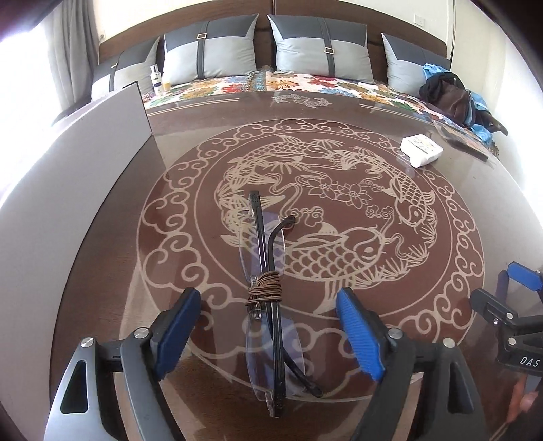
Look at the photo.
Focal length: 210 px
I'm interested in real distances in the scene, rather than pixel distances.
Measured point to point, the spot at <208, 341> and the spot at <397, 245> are 0.150 m apart.
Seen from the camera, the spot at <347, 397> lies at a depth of 0.083 m.
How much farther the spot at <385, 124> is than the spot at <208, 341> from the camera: 0.179 m.
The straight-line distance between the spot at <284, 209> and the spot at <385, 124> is 0.287 m.
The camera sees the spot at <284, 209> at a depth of 0.164 m.
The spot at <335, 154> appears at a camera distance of 0.214 m.
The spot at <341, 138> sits 0.239 m from the camera.
